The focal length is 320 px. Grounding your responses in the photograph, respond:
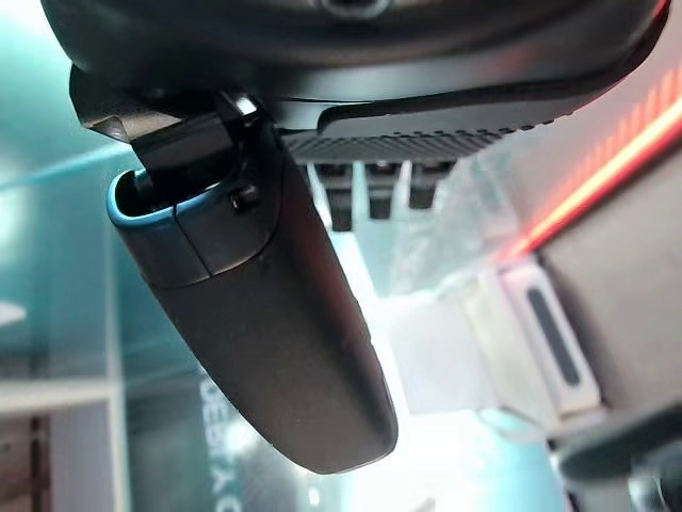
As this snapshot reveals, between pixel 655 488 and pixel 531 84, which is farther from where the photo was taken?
pixel 655 488

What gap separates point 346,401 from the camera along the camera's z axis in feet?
0.264

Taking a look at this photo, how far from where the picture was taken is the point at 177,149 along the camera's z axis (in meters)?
0.055

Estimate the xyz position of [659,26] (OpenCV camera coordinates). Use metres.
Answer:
(0.054, -0.040, 0.052)

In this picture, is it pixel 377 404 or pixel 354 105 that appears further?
pixel 377 404

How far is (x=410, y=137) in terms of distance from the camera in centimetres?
6.8

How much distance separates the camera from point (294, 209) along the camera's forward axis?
63 mm

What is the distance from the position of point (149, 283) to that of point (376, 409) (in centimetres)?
6.3

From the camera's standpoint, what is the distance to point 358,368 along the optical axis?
79mm

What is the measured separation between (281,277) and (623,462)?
0.741 feet

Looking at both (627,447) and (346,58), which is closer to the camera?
(346,58)

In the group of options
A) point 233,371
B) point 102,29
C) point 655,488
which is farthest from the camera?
point 655,488

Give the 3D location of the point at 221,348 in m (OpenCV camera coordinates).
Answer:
(-0.026, 0.018, 0.069)

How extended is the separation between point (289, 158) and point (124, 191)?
3.2 centimetres

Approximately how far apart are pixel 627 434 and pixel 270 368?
23.2 centimetres

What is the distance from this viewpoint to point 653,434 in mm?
177

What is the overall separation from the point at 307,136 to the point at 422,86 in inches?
1.00

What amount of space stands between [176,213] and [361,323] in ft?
0.156

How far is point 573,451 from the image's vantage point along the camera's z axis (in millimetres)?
193

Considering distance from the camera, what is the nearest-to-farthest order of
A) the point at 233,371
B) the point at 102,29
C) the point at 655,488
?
the point at 102,29, the point at 233,371, the point at 655,488

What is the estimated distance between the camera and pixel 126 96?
0.170ft

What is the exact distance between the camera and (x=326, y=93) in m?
0.054

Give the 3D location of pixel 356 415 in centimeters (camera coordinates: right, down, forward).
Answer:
(0.4, 3.9, 8.3)
